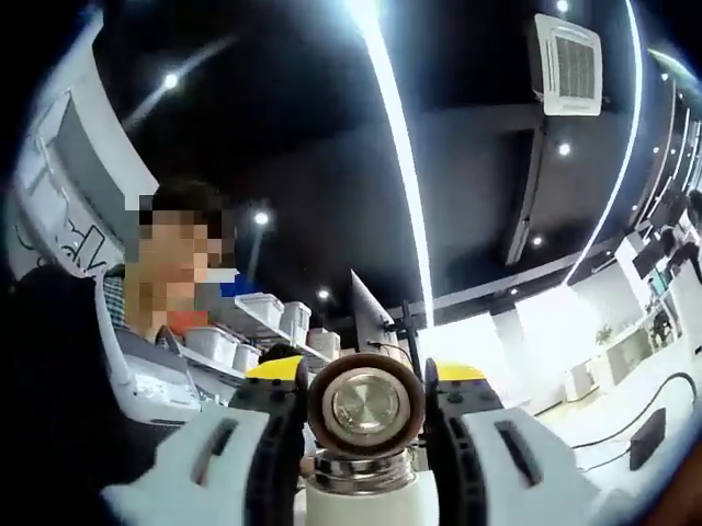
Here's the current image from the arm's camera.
(1) Would the surface at (x=397, y=296) be farther from the viewpoint than the surface at (x=465, y=235)?
Solution: Yes
(2) Does the surface at (x=289, y=172) fall at a range of less than 3.9 m from the camera?
Solution: Yes
(3) Does the camera see the surface at (x=527, y=277) at a greater distance than the surface at (x=533, y=187)?
Solution: Yes
(4) Assess if the surface at (x=304, y=78) is at a larger distance from the camera than the surface at (x=189, y=359).
Solution: Yes
